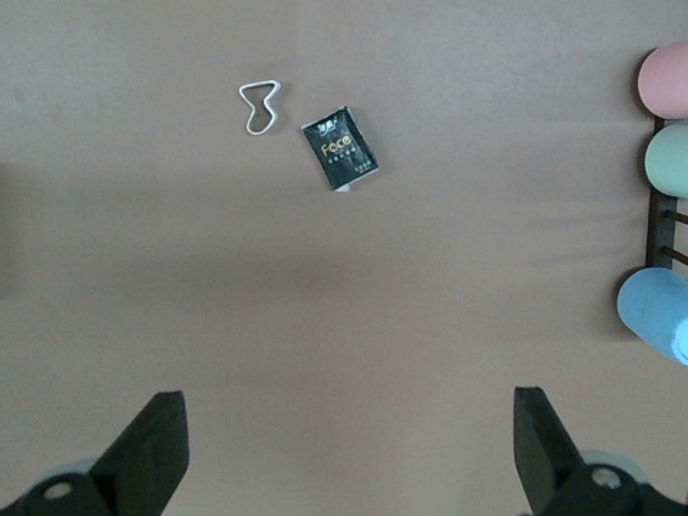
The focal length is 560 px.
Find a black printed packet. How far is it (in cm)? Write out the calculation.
Location: (334, 138)
Edges: (325, 118), (356, 179)
Size in the image = √((356 − 325)² + (179 − 118)²) = 68 px
Real size ≈ 7.0 cm
Distance = focal length × real size ÷ size in the image = 560 × 7.0 ÷ 68 = 57.6 cm
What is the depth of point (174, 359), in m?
0.636
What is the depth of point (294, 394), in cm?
64.1
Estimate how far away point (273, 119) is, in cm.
59.1
